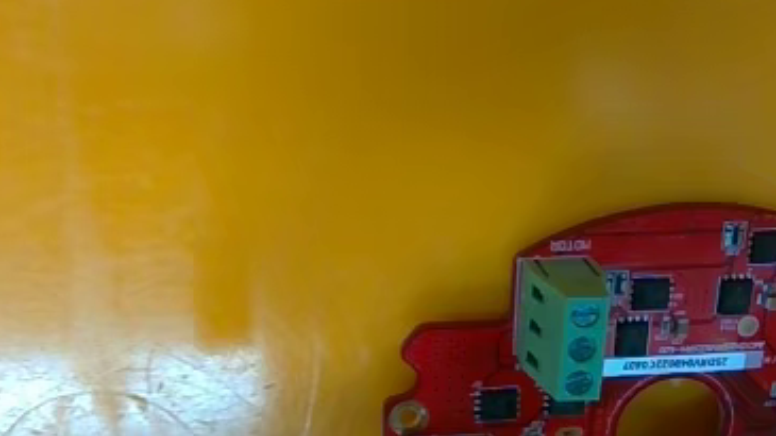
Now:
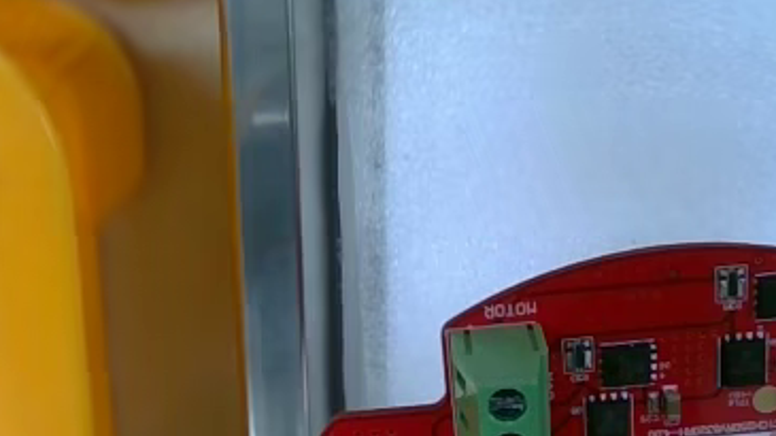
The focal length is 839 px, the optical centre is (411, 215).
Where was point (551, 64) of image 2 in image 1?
out of view
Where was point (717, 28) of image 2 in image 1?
out of view
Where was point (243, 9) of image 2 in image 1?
out of view
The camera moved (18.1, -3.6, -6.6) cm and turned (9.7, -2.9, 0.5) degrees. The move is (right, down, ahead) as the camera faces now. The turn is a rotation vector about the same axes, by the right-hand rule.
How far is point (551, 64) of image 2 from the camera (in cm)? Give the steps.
In image 1: out of view, so can't triangulate
Depth ≈ 17.0 cm
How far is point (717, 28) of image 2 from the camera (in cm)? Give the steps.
In image 1: out of view, so can't triangulate
Depth ≈ 17.0 cm
